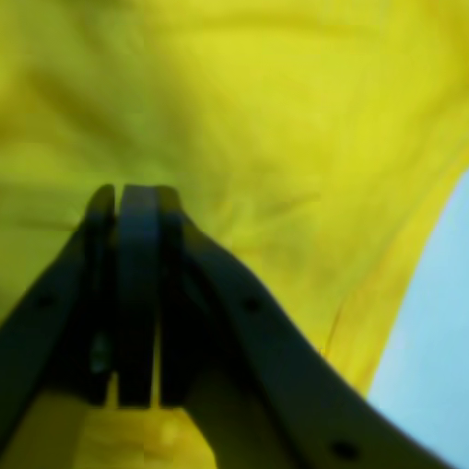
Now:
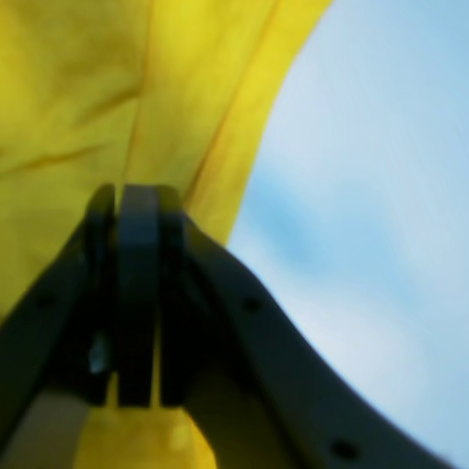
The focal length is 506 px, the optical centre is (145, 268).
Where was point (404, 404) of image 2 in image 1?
hidden
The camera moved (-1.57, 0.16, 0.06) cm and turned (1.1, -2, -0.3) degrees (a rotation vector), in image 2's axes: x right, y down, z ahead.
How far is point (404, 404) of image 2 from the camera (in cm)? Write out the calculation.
In image 1: hidden, so can't triangulate
Estimated depth ≈ 16.8 cm
